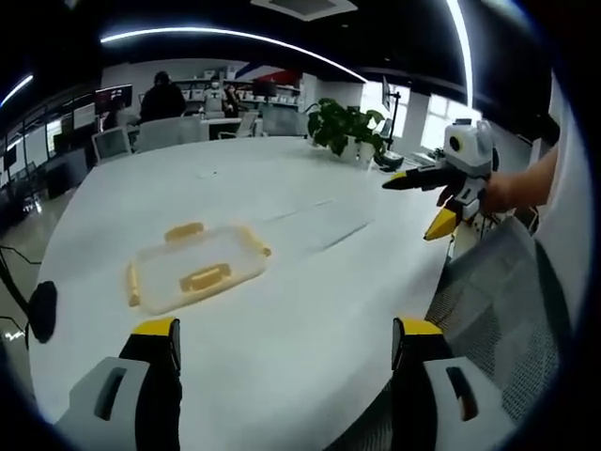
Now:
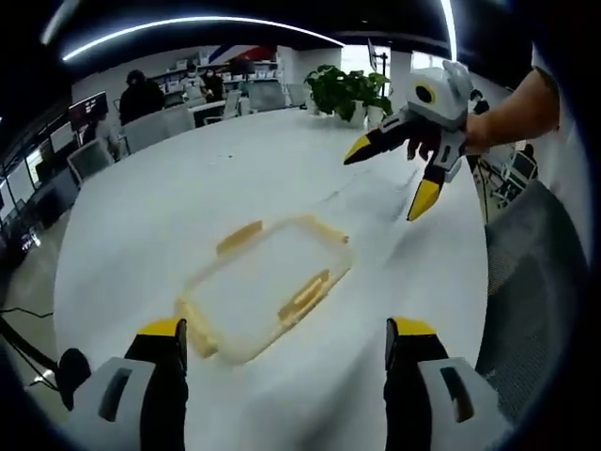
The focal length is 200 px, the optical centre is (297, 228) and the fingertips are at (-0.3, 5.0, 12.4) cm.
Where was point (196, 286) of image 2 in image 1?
[146, 260]
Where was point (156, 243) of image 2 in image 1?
[133, 226]
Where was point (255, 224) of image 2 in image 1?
[196, 224]
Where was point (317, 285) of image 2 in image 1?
[215, 273]
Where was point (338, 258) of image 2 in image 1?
[253, 265]
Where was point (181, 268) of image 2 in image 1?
[139, 245]
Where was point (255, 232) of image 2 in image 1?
[197, 231]
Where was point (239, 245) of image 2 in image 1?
[183, 238]
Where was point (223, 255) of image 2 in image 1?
[170, 242]
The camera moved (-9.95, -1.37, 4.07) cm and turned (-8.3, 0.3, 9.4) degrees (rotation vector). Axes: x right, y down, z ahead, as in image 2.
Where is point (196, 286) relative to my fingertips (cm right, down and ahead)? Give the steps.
In image 1: (146, 260)
Lens distortion: too large to triangulate
Estimated depth: about 18.8 cm
Right of the camera: about -10.8 cm
Down from the camera: about 6.2 cm
From the fingertips = (right, down, depth) - fingertips = (-10.8, 6.2, 18.8) - (-0.3, 5.0, 12.4) = (-10.5, 1.2, 6.4) cm
Would closing now pinch that exact spot? no
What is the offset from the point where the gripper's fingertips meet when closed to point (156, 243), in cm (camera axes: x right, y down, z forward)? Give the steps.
In image 1: (133, 226)
Lens distortion: too large to triangulate
Estimated depth: about 23.4 cm
Right of the camera: about -20.4 cm
Down from the camera: about 2.3 cm
From the fingertips = (right, down, depth) - fingertips = (-20.4, 2.3, 23.4) - (-0.3, 5.0, 12.4) = (-20.1, -2.7, 11.0) cm
Would closing now pinch that exact spot? no
